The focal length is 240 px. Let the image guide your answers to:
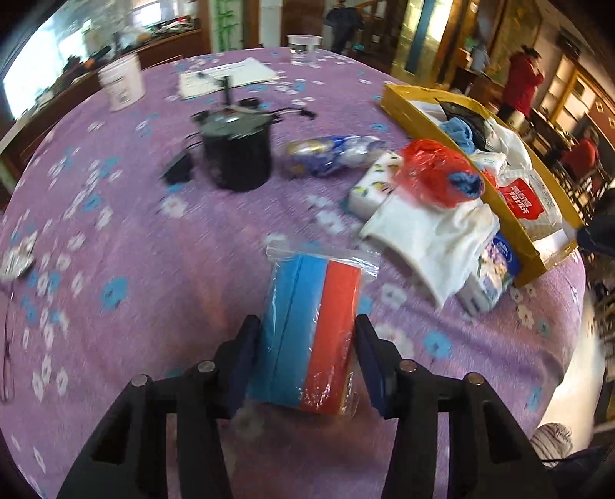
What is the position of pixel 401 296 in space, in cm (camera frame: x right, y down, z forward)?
(6.3, 2.5, 14.7)

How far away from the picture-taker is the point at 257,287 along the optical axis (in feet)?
0.47

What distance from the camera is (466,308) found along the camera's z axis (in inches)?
5.69

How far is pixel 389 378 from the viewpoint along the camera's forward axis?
71 millimetres

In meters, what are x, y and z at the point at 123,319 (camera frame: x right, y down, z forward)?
(-0.125, 0.041, 0.122)

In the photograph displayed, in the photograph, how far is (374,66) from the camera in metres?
2.11

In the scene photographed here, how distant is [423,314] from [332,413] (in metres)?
0.09

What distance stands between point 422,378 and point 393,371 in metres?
0.01

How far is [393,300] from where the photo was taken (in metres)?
0.14

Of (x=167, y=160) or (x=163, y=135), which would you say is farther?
(x=163, y=135)

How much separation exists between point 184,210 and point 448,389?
20.1cm

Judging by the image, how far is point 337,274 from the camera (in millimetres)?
122

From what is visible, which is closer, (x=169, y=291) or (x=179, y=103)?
(x=169, y=291)

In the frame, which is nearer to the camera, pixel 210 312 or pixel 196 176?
pixel 210 312

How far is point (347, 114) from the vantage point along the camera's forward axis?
26.7 centimetres

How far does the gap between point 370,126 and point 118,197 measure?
0.30 m

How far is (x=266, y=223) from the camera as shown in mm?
168

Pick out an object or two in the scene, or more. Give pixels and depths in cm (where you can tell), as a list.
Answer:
- purple tablecloth (154,238): 15.4 cm
- yellow tray (511,238)
